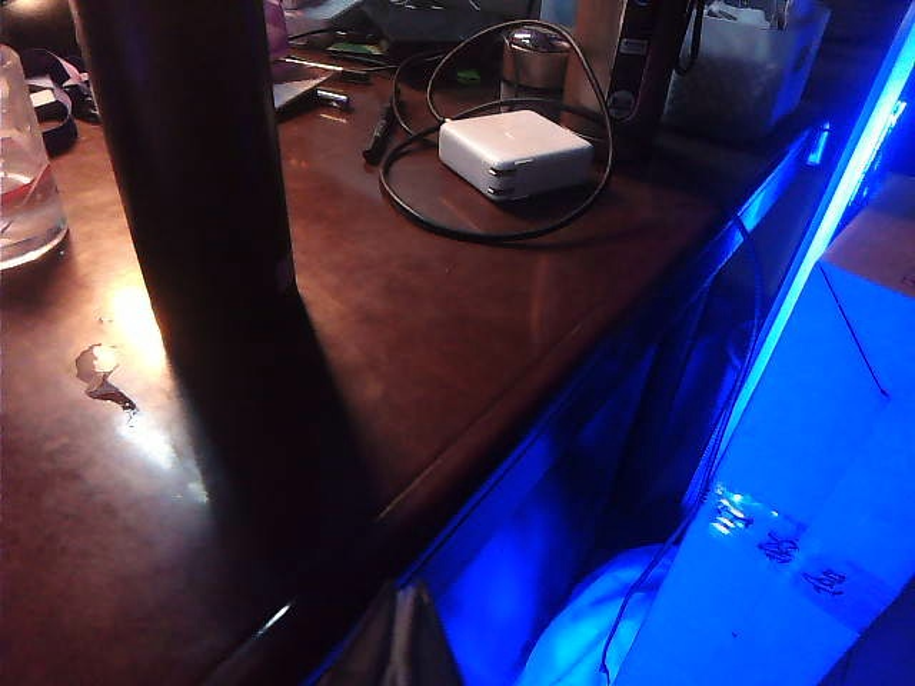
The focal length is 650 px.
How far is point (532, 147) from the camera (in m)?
0.419
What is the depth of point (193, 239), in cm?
25.4
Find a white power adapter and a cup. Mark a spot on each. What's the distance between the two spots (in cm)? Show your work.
White power adapter: at (512, 156), depth ≈ 40.6 cm
Cup: at (33, 222), depth ≈ 32.4 cm
Gap across the image ≈ 25.0 cm
Depth gap = 40.6 - 32.4 = 8.2 cm
Straight-line distance = √(gap across the image² + depth gap²) = √(25.0² + 8.2²) = 26.3 cm
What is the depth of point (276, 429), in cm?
24.8
